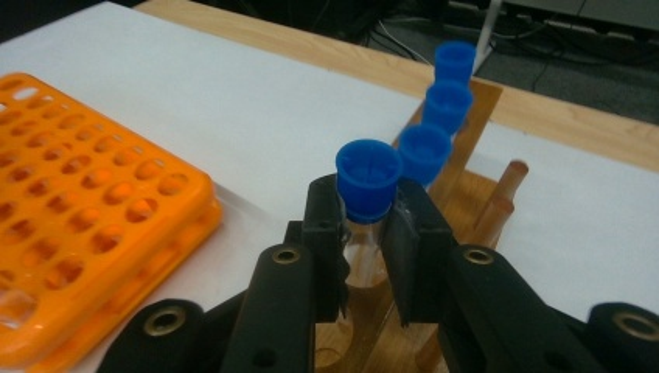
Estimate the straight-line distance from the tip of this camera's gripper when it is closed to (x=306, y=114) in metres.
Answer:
0.22

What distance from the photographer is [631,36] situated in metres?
1.54

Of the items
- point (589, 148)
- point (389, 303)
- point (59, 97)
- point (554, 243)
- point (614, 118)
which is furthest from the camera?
point (614, 118)

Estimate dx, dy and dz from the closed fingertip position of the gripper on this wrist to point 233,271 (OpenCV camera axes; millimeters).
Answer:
(-69, 48, 102)

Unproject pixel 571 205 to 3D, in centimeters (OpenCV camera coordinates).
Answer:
(17.2, 1.4, 23.8)

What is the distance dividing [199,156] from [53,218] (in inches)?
4.60

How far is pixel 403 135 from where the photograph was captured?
0.323ft

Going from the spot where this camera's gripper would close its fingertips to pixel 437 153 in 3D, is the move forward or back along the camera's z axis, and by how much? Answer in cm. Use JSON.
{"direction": "back", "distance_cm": 1.8}

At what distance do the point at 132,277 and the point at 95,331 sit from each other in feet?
0.10

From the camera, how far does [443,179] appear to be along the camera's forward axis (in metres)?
0.15

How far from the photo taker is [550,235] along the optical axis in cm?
22.3

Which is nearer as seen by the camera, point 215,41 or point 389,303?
point 389,303

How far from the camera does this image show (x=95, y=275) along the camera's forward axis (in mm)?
160

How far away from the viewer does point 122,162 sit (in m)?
0.22

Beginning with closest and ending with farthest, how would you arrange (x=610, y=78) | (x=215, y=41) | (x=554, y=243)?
(x=554, y=243), (x=215, y=41), (x=610, y=78)

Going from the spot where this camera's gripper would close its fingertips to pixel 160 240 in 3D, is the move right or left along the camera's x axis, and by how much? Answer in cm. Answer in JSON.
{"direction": "left", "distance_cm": 9.9}

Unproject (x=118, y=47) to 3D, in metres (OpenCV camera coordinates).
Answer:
(-0.260, -0.172, 0.416)

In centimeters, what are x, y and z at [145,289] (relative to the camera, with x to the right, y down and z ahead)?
(-10.4, 5.9, 19.0)

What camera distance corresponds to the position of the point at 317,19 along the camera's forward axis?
4.815 feet

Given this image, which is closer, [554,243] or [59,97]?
[554,243]

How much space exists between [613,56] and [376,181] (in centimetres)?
199.4

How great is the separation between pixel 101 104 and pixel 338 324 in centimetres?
35.5

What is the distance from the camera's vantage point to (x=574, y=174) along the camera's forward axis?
0.844 feet

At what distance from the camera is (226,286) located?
0.682 feet

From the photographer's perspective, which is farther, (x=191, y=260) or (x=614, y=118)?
(x=614, y=118)

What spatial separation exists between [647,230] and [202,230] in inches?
11.45

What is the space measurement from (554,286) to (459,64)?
151 millimetres
